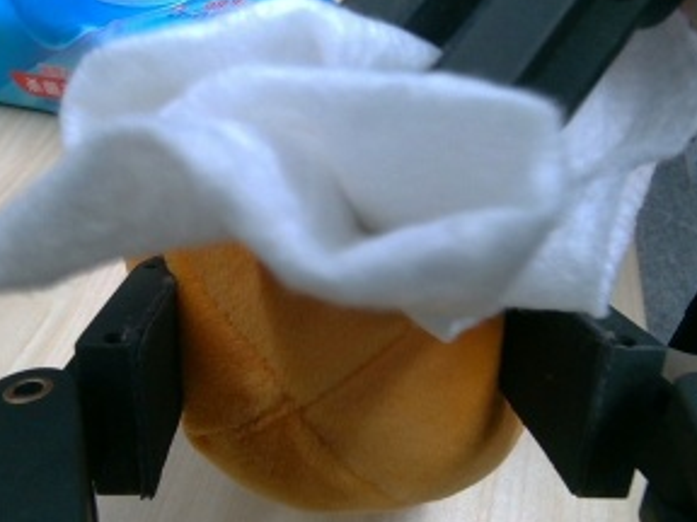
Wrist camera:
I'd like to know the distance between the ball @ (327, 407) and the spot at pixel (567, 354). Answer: 3.6cm
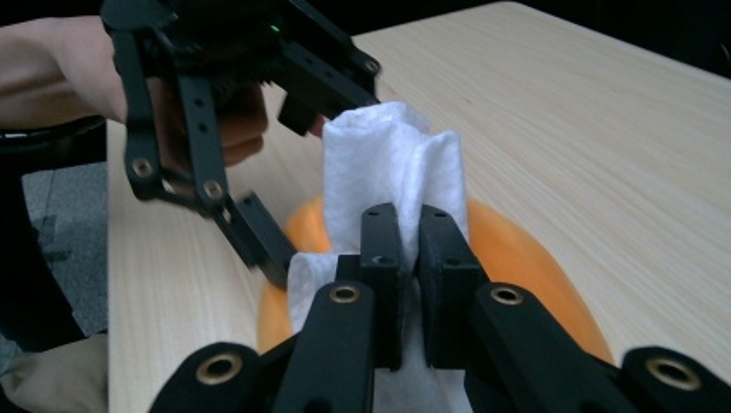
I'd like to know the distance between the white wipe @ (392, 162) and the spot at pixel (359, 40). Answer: 45.8cm
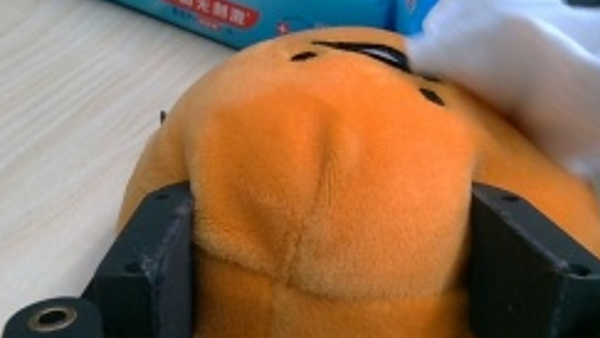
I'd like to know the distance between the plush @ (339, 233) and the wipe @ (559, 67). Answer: 5.7cm
